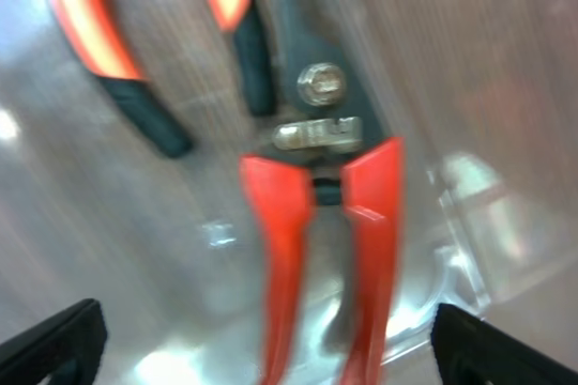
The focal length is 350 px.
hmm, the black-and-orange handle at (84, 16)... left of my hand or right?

Left

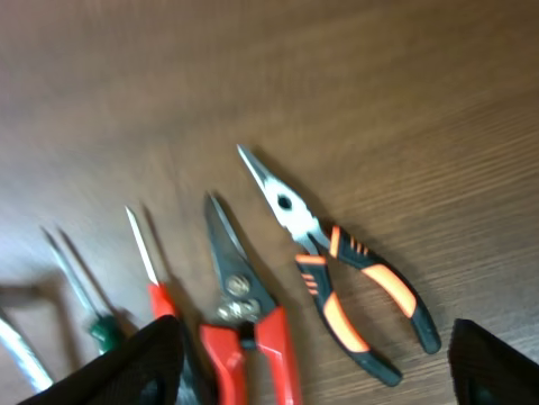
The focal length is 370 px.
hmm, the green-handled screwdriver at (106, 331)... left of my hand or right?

Left

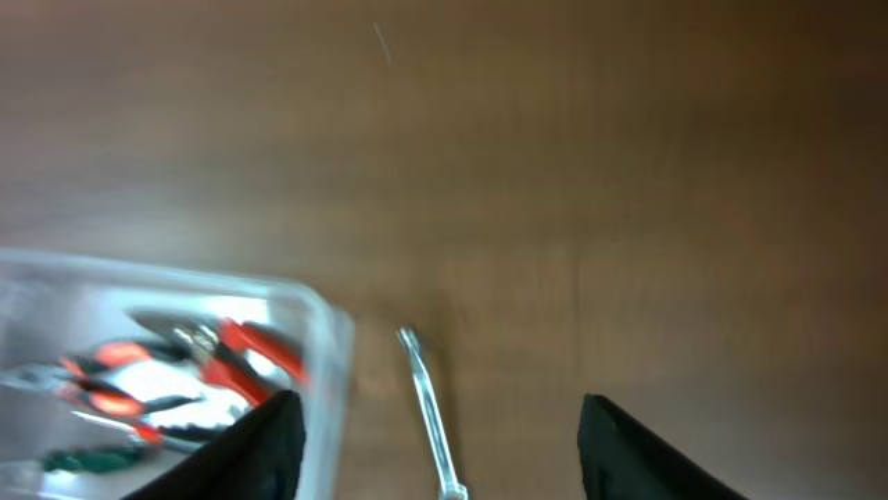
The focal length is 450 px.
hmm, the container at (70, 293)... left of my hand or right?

Left

